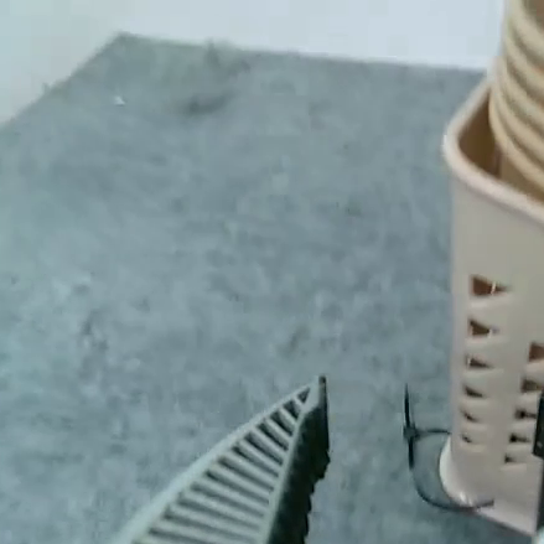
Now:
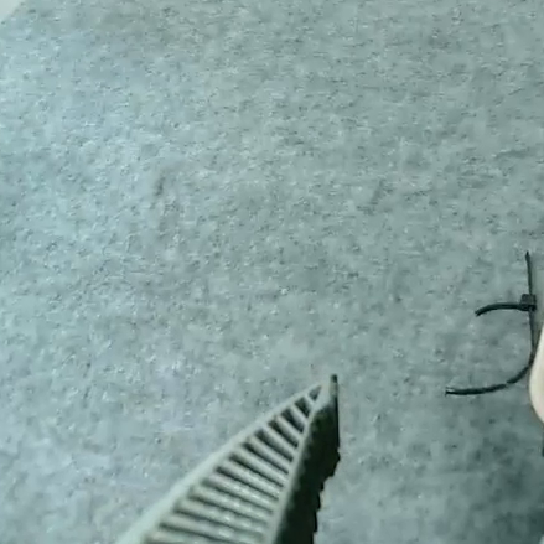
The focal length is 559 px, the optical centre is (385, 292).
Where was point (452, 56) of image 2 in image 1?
[367, 224]
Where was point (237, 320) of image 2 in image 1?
[154, 454]
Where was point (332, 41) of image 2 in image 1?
[262, 205]
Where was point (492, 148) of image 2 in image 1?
[397, 302]
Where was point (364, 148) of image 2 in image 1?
[286, 297]
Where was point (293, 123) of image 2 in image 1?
[221, 272]
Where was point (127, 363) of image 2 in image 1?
[35, 500]
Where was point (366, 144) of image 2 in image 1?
[288, 294]
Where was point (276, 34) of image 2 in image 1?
[211, 194]
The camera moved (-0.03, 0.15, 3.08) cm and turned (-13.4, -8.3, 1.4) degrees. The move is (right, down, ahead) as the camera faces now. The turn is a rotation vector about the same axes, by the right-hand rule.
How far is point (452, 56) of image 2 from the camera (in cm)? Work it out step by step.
Match in image 1: (367, 224)
Lens distortion: small
Corrected for the turn = (367, 224) rotated by (13.4, 8.3, -1.4) degrees = (447, 83)
Parallax in y = 83 − 56 = 27 px
Pixels from centre = 83 − 292 = -209 px
Depth = (focal length × move down − pixels from centre × move ahead) ÷ parallax = (559 × 0.15 − (-209) × 3.08) ÷ 27 = (83.85 − (-643.72)) ÷ 27 = 727.57 ÷ 27 = 26.9 cm
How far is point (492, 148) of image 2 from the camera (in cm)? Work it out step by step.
Match in image 1: (397, 302)
Lens distortion: small
Corrected for the turn = (397, 302) rotated by (13.4, 8.3, -1.4) degrees = (479, 167)
Parallax in y = 167 − 148 = 19 px
Pixels from centre = 167 − 292 = -125 px
Depth = (focal length × move down − pixels from centre × move ahead) ÷ parallax = (559 × 0.15 − (-125) × 3.08) ÷ 19 = (83.85 − (-385)) ÷ 19 = 468.85 ÷ 19 = 24.7 cm
